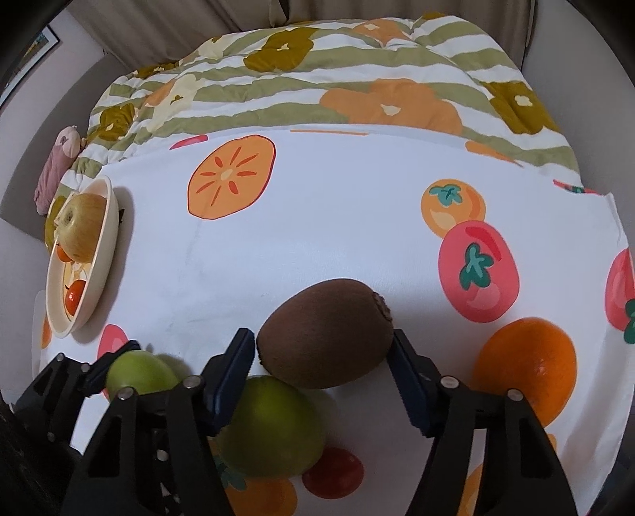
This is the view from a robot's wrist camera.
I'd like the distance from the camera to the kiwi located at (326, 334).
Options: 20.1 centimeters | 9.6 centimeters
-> 9.6 centimeters
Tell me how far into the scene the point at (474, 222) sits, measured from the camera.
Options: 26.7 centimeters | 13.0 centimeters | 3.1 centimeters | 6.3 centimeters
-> 13.0 centimeters
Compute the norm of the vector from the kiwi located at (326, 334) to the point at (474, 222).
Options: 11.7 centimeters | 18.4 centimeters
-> 11.7 centimeters
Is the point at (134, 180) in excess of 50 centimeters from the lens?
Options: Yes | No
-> No
